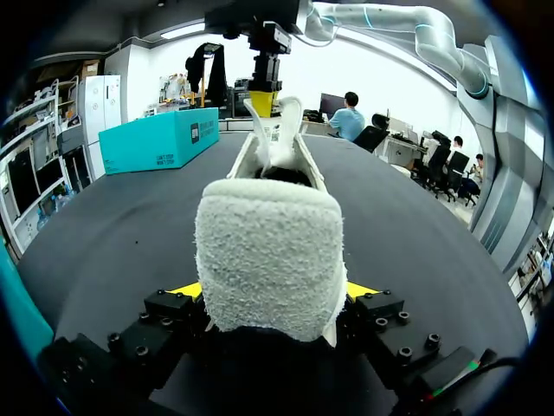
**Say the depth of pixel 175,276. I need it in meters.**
0.143 m

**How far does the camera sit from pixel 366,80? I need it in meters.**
2.366 m

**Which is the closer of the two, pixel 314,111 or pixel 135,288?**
pixel 135,288

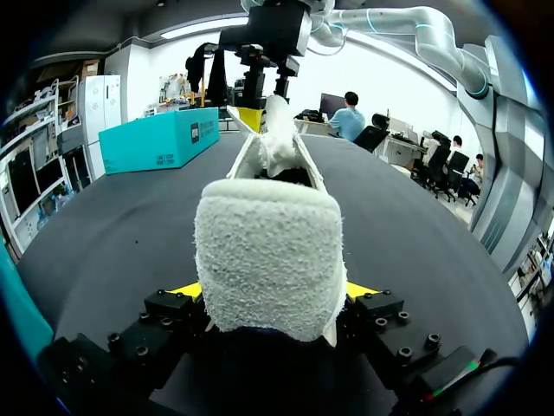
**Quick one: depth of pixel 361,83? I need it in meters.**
2.396 m

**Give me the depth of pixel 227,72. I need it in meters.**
2.264 m

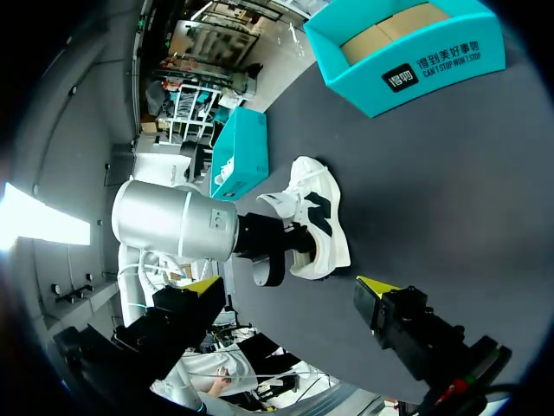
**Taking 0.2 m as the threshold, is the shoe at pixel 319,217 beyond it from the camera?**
yes

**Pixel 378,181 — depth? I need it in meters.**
0.317 m

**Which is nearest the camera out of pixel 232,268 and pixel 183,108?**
pixel 232,268

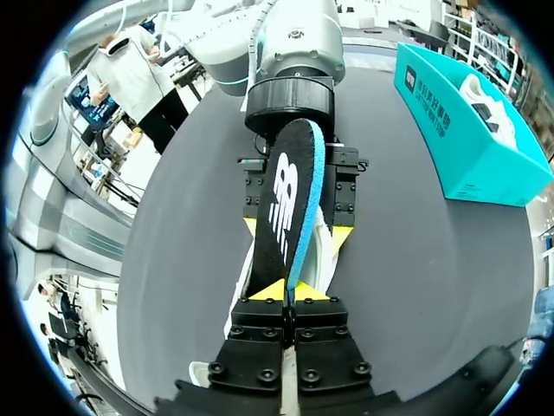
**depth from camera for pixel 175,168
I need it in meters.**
0.370 m

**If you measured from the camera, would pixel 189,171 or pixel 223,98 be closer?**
pixel 189,171

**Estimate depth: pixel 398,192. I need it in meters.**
0.231 m

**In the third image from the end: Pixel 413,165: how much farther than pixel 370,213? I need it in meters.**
2.402 m

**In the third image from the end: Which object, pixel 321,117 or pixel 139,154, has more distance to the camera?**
pixel 321,117

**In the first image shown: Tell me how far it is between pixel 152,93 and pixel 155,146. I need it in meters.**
3.554 m

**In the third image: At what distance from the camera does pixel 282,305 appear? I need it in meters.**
0.567 m

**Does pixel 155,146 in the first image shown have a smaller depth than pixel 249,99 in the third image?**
yes

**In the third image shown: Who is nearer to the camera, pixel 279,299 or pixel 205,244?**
pixel 205,244

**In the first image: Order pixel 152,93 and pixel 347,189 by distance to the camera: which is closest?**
pixel 347,189

